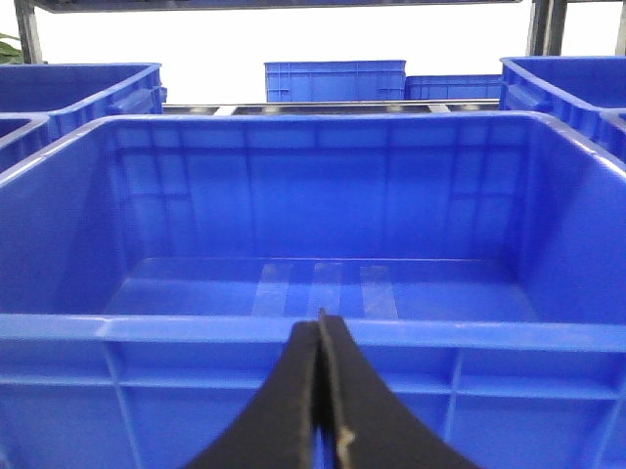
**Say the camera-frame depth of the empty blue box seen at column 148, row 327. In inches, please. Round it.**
7

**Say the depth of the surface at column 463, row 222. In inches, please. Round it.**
20

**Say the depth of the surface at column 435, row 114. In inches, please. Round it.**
18

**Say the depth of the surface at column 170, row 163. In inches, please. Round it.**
19

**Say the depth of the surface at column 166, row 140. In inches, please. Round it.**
19

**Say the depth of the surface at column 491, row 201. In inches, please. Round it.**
19

